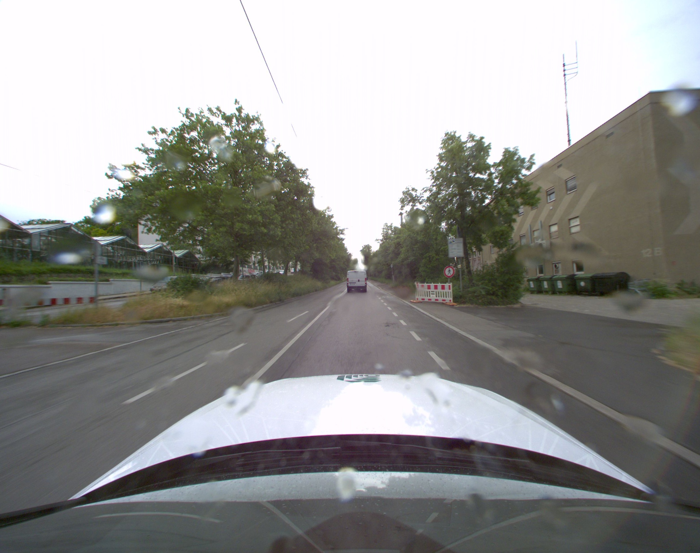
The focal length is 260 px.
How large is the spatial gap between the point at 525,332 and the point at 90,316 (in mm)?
14542

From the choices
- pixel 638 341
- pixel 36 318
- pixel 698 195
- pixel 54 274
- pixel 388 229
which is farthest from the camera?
pixel 388 229

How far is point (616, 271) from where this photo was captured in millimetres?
15445

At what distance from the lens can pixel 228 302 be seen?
1262 cm

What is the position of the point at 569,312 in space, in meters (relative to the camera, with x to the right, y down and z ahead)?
(7.91, 1.37, 9.67)

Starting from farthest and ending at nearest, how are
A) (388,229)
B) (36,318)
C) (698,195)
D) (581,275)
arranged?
(388,229) > (581,275) > (698,195) > (36,318)

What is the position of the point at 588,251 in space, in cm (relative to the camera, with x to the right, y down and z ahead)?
(1623, -164, 1823)

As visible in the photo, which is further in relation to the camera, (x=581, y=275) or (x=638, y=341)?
(x=581, y=275)

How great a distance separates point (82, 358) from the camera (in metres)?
5.83

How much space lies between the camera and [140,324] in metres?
9.90

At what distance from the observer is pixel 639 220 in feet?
48.1

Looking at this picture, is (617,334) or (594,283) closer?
(617,334)

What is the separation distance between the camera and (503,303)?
12930 millimetres

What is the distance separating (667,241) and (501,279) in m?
8.84

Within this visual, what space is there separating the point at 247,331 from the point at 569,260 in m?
23.2

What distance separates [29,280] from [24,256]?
3.53 metres

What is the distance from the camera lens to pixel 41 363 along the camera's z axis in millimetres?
5449

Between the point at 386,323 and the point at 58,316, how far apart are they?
11884 millimetres

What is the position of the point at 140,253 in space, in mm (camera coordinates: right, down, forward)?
(-28251, -2720, 34543)

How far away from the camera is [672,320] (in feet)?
15.0

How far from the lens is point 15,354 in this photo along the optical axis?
602 centimetres

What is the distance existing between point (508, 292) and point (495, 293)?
2.68ft
